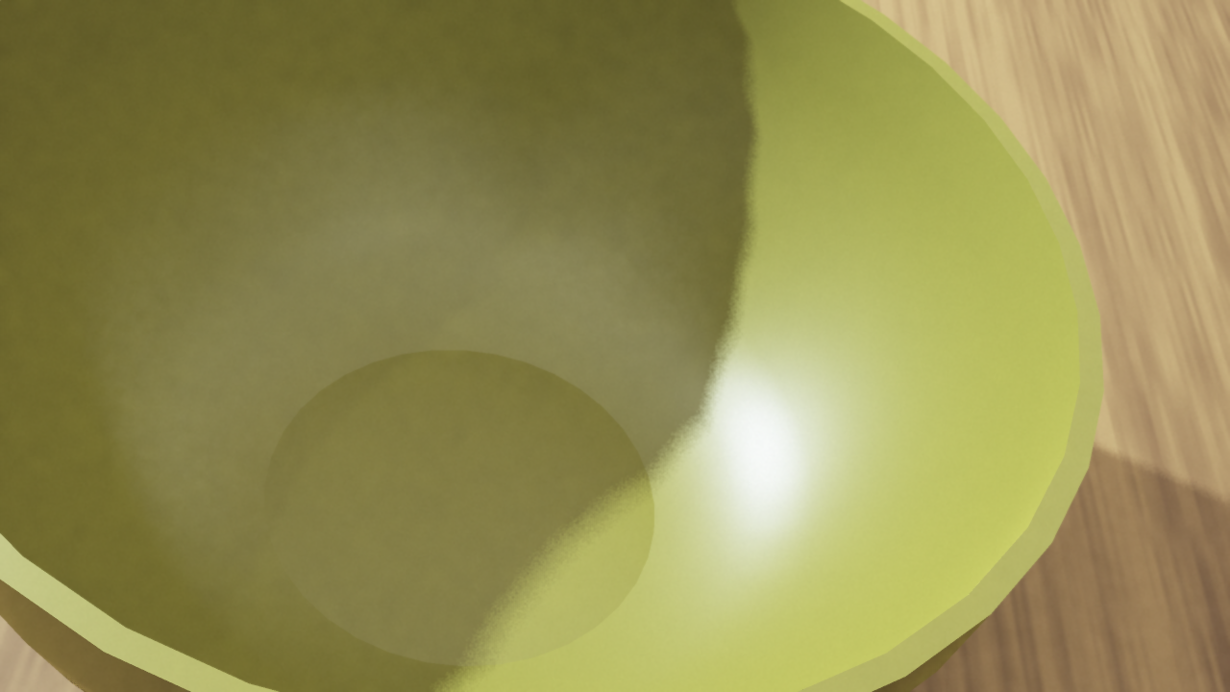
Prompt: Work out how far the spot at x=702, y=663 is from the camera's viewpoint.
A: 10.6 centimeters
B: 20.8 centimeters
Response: B: 20.8 centimeters

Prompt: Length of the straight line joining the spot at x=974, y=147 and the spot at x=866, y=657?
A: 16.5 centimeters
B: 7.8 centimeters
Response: B: 7.8 centimeters

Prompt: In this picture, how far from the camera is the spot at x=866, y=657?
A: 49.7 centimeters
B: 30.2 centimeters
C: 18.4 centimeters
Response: C: 18.4 centimeters

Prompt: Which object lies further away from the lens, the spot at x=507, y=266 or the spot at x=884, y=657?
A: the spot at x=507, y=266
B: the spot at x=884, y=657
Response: A: the spot at x=507, y=266

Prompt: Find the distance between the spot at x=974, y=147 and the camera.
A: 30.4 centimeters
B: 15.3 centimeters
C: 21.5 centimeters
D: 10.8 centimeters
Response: C: 21.5 centimeters

